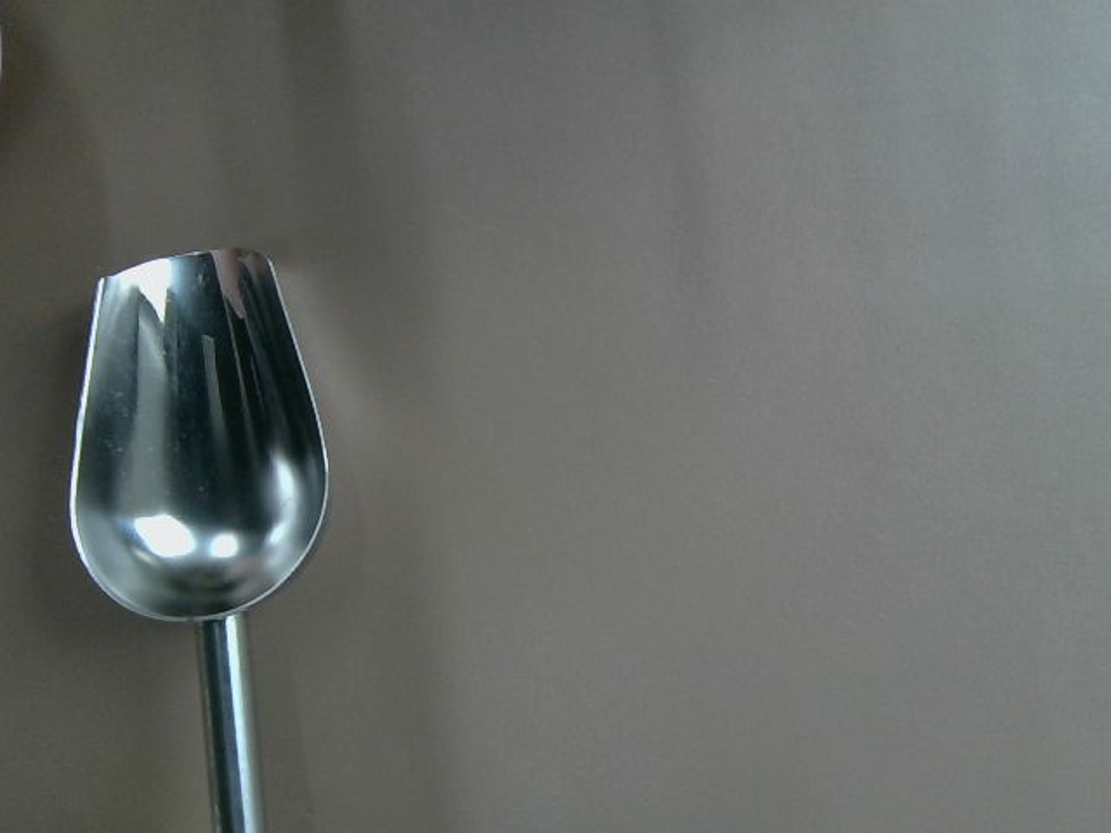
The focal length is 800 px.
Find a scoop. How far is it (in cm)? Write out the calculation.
Position in the image: (197, 443)
Endpoints: (72, 525), (311, 550)
Apparent span = √((311 − 72)² + (550 − 525)²) = 240 px
Real span ≈ 8.8 cm
Distance from the camera = focal length × real span / apparent span = 800 × 8.8 / 240 = 29.3 cm
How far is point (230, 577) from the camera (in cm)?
31.1
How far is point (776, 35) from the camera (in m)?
0.338
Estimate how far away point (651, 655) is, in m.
0.346
